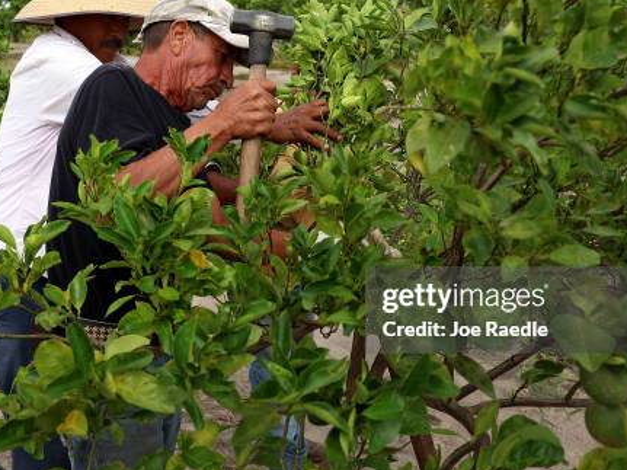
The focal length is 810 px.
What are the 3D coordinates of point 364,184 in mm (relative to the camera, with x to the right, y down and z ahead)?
(103, -103, 1642)

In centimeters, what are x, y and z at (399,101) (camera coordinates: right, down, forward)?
(22, -34, 205)

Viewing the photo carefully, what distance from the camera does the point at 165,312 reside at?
130 centimetres

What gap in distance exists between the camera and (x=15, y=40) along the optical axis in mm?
20348

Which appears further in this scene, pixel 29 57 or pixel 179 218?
pixel 29 57

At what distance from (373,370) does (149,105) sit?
1.00 m

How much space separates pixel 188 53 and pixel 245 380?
2505mm

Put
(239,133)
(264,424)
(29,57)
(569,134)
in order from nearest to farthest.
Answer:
(569,134)
(264,424)
(239,133)
(29,57)

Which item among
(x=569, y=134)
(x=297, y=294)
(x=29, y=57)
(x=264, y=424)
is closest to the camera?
(x=569, y=134)

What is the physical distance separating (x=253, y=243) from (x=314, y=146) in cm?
75

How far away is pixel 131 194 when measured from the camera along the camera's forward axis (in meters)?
1.30

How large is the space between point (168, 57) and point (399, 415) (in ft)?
4.60

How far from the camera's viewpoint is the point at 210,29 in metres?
2.20

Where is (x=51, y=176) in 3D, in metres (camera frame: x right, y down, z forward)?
(-0.75, -0.17, 2.28)

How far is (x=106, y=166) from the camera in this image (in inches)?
55.5

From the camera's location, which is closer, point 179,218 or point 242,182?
point 179,218

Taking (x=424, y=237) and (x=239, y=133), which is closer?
(x=424, y=237)

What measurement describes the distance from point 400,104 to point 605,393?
1.17 meters

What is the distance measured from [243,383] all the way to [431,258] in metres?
3.13

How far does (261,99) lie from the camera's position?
6.09ft

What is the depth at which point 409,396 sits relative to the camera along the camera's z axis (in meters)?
1.21

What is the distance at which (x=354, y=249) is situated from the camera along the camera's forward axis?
4.44 feet

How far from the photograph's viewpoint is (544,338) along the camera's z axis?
1378mm
